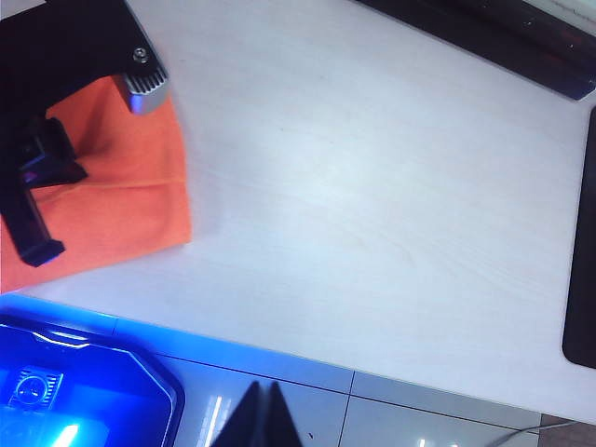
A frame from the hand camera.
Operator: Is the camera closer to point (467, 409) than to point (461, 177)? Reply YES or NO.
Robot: NO.
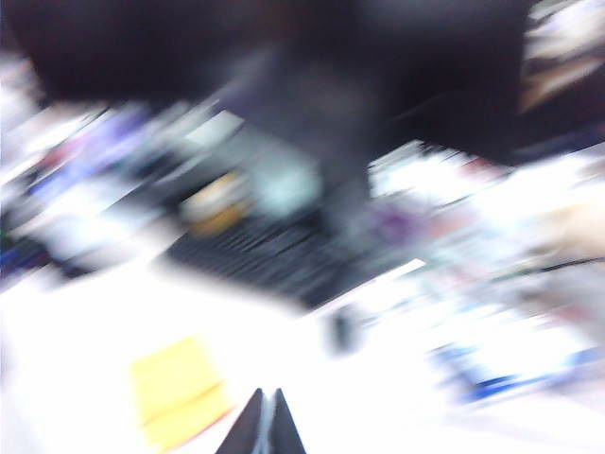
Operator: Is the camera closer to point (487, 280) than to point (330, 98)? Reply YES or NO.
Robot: NO.
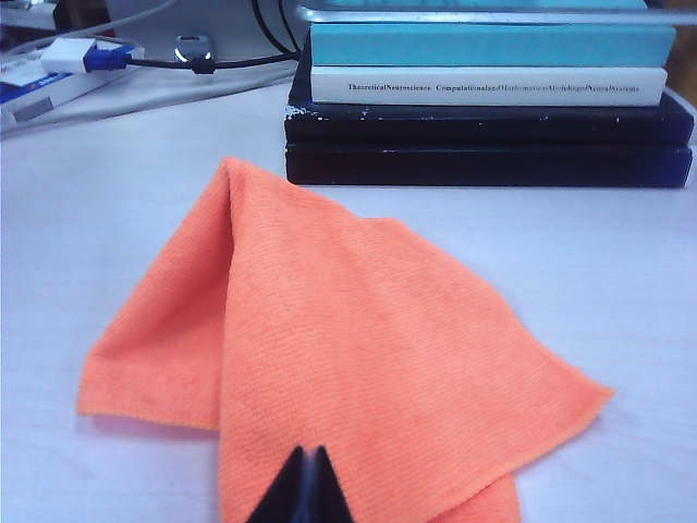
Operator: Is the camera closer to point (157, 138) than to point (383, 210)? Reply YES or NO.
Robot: NO.
